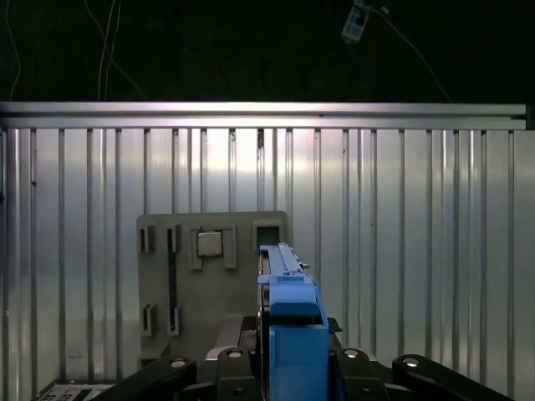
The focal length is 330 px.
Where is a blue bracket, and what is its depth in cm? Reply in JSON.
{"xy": [298, 342], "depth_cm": 11.9}
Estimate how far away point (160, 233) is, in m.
0.456
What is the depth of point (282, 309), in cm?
12.2
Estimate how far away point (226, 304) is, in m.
0.458
